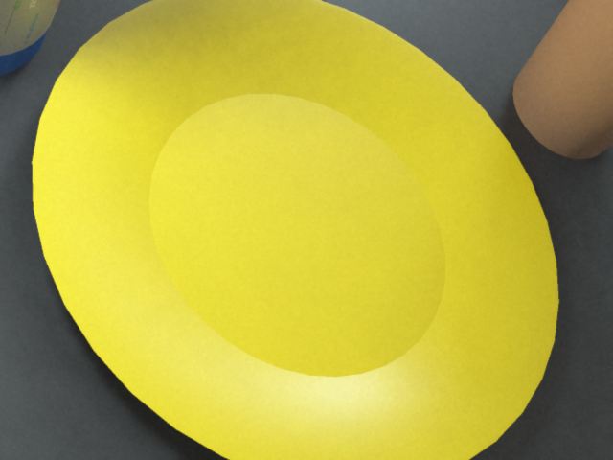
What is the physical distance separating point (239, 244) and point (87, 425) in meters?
0.103

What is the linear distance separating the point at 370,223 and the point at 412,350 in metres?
0.060

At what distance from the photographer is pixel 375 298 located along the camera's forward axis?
573 mm

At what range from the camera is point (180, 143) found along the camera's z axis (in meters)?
0.571

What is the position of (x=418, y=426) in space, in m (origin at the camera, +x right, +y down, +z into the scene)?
(0.044, 0.078, 0.540)

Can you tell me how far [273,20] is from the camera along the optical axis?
614 mm

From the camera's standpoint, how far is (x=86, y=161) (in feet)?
1.767

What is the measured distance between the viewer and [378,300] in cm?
57.3

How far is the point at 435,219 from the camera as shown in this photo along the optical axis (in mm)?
607

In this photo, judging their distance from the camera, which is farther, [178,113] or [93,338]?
[178,113]

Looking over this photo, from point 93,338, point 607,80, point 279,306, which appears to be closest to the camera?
point 93,338

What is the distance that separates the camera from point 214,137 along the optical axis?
0.580 metres

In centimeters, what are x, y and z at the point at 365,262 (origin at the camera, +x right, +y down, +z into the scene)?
(2.5, 1.4, 58.0)

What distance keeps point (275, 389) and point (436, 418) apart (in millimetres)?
68

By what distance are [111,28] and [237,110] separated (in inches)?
2.52

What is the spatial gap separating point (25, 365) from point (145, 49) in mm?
151

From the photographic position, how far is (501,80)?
674mm

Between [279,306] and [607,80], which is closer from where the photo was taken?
[279,306]

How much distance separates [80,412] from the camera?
0.499m

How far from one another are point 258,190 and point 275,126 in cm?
3.5

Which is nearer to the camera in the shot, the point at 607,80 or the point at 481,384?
the point at 481,384

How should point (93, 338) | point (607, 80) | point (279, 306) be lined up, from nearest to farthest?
point (93, 338) < point (279, 306) < point (607, 80)

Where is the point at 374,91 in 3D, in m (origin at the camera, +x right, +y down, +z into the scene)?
(0.031, -0.063, 0.622)
